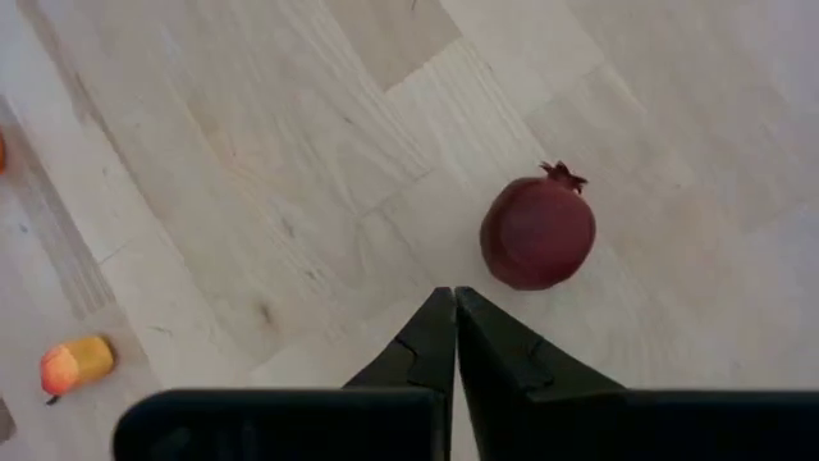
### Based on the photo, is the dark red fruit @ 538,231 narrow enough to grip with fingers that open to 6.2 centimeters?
yes

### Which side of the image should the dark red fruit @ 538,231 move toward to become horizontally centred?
left

